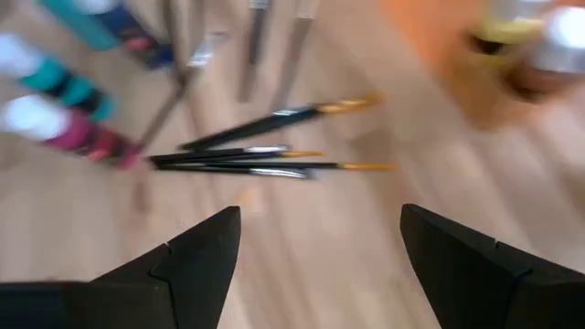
Measured sideways from the fingers, the position of the magenta bottle is 0.187 m to the left.
The up/down offset of the magenta bottle from the tool axis, in the gripper frame, is 0.009 m up.
The along-axis distance from the fingertips to the magenta bottle works out to 0.110 m.
